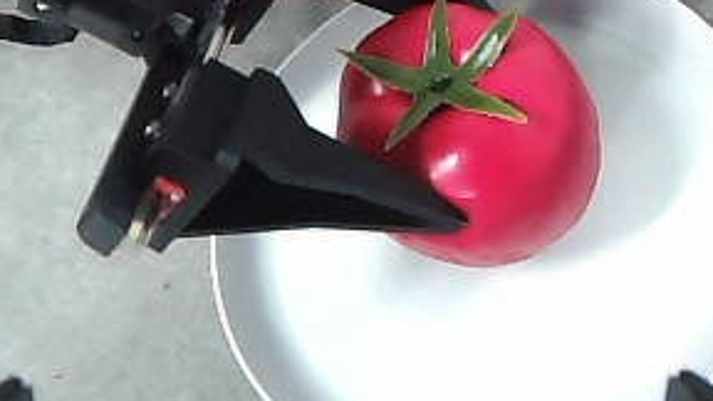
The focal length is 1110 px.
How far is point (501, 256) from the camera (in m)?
0.323
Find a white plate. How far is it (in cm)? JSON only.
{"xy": [432, 375], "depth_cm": 35.3}
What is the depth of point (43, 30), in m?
0.334
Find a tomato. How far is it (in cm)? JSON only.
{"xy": [464, 95], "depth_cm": 29.8}
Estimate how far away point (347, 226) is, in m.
0.297
